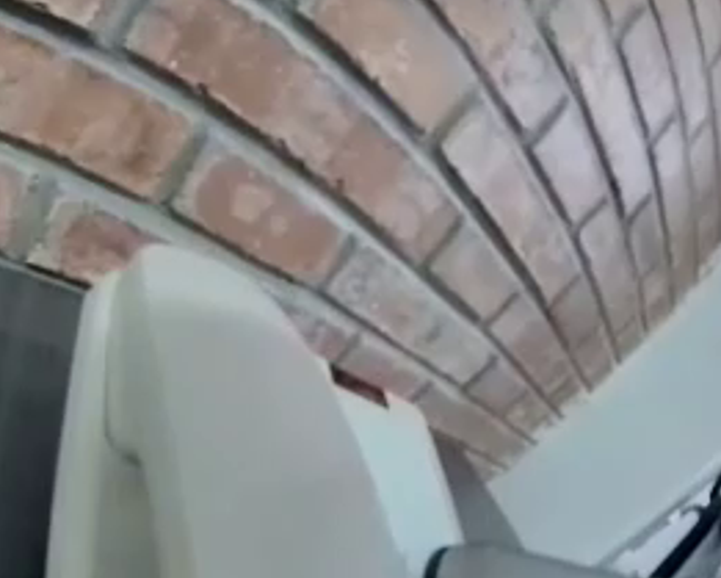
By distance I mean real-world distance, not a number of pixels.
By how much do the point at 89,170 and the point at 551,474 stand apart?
2.279ft

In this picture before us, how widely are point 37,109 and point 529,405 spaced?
585 mm

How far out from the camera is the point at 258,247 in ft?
0.84

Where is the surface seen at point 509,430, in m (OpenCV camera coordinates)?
(0.211, 0.179, 0.571)

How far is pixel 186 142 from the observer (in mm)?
205

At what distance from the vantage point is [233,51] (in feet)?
0.65

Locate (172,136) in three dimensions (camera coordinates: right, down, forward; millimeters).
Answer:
(-87, -81, 199)

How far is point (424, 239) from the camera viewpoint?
317mm

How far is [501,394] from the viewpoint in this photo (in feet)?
1.64

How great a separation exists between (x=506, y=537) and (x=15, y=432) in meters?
0.46

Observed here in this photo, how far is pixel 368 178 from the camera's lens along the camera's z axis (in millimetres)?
270

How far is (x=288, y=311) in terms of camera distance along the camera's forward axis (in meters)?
0.29

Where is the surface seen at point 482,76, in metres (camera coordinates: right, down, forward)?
(0.079, -0.132, 0.273)

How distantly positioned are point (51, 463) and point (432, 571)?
5.44 inches

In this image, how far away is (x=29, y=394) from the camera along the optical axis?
0.390 feet

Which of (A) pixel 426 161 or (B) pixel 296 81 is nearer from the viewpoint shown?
(B) pixel 296 81

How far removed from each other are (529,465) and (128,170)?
674 millimetres

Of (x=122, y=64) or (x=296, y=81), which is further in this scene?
(x=296, y=81)

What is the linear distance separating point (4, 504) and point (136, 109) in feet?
0.60

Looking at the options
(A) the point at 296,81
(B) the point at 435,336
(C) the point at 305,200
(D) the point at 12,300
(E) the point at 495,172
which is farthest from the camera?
(B) the point at 435,336

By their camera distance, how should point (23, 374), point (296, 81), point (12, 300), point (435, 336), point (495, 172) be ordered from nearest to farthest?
1. point (23, 374)
2. point (12, 300)
3. point (296, 81)
4. point (495, 172)
5. point (435, 336)

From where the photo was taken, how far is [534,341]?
46.7 cm

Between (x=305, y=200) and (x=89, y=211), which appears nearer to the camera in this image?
(x=89, y=211)
